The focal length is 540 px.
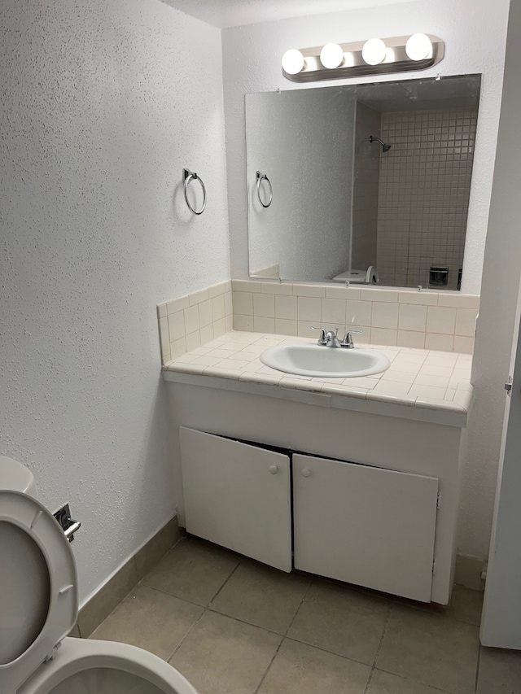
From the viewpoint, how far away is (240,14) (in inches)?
77.3

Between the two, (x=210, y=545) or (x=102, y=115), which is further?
(x=210, y=545)

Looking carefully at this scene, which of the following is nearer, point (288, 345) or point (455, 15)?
point (455, 15)

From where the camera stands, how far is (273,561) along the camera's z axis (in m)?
2.00

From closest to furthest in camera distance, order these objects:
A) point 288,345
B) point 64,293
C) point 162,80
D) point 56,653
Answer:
point 56,653 → point 64,293 → point 162,80 → point 288,345

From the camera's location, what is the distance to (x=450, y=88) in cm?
186

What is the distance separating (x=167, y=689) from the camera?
1.18 meters

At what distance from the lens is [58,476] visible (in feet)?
5.28

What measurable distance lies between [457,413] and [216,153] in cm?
140

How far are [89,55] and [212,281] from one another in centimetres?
99

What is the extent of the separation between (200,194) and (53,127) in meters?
0.77

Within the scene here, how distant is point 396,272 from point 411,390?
57 centimetres

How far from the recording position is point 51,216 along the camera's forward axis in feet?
4.86

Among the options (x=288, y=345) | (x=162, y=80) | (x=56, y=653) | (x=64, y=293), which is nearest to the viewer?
(x=56, y=653)

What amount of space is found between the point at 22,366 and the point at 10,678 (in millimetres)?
717

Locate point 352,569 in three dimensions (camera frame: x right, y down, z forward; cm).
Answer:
(32, 77, 189)

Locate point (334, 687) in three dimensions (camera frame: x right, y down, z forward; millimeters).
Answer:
(217, 1003, 1604)

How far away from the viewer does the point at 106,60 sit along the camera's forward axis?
1619 millimetres

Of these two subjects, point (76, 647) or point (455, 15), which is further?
point (455, 15)

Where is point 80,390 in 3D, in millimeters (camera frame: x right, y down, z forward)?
(-547, 131, 1651)

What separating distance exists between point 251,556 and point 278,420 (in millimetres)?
570

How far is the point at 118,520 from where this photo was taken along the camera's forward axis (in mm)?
1896

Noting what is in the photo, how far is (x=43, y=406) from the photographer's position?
153cm
